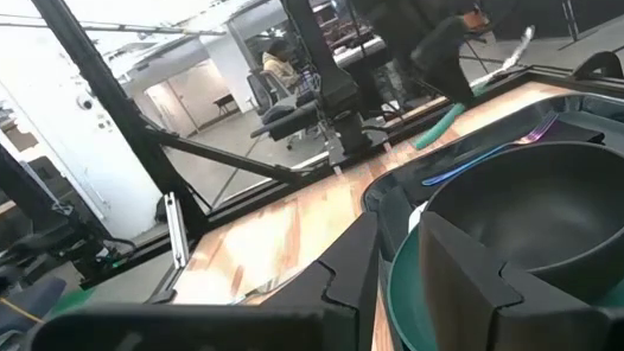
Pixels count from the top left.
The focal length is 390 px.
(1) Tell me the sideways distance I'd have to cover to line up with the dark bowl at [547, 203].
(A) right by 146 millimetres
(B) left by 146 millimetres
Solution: (A) right by 146 millimetres
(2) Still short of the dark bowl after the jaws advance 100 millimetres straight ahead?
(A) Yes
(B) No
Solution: (A) Yes
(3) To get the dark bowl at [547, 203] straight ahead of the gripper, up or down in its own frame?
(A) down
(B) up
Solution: (A) down
